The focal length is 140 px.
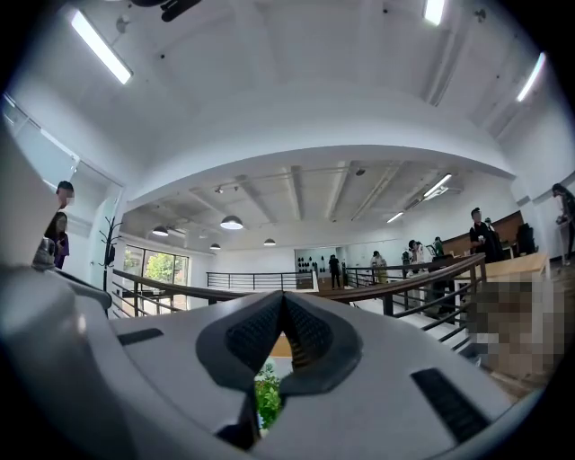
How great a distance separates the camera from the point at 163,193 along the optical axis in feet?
5.394

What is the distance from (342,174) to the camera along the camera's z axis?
364.1 centimetres

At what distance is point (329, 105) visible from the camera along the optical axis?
1.368m

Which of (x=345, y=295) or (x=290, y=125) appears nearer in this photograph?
(x=345, y=295)

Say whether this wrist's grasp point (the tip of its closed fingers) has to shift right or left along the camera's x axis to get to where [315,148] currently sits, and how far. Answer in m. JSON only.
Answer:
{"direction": "right", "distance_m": 0.302}

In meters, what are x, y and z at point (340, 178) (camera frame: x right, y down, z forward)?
(1.680, -1.472, 3.846)

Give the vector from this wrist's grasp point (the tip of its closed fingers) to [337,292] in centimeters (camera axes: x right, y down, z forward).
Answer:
(36.8, 39.8, 74.3)

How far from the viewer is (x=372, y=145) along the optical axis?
1.085 m

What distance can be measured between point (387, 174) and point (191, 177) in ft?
15.928

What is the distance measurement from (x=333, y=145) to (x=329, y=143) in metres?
0.049

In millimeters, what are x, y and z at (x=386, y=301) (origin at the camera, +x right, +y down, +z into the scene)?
(687, 503, 724)

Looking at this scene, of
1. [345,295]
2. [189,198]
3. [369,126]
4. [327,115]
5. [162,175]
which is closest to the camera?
[345,295]

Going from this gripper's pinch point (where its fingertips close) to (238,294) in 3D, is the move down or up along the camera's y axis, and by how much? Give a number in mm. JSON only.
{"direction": "down", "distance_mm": 468}

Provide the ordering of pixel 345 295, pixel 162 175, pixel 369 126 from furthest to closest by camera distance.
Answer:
pixel 162 175 > pixel 369 126 > pixel 345 295

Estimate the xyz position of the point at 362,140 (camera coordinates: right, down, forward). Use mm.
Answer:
(769, -852, 1109)

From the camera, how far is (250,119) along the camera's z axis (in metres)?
1.503

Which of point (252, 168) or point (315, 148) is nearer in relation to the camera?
point (315, 148)

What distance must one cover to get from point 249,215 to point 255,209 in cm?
61.2

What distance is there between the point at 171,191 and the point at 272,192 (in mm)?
3660

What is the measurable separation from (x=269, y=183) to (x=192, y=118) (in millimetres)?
2922

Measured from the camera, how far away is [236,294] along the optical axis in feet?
3.157

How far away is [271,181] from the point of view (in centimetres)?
437.8

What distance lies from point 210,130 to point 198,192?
123.52 inches

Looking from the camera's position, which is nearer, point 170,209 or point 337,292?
point 337,292

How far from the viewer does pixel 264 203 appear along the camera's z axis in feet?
18.717

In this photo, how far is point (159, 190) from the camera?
5.152 ft

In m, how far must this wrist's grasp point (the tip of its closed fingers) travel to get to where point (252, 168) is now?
1.519
